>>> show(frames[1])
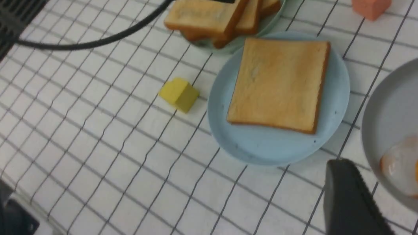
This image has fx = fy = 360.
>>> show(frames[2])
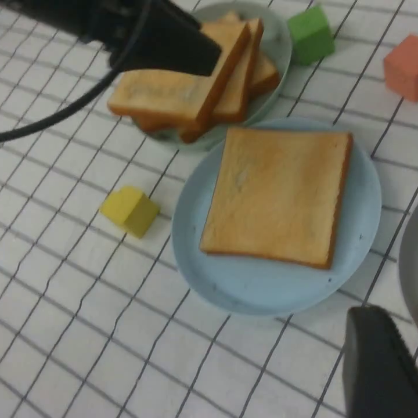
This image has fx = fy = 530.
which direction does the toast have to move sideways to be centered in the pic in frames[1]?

left

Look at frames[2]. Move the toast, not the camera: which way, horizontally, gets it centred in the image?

left

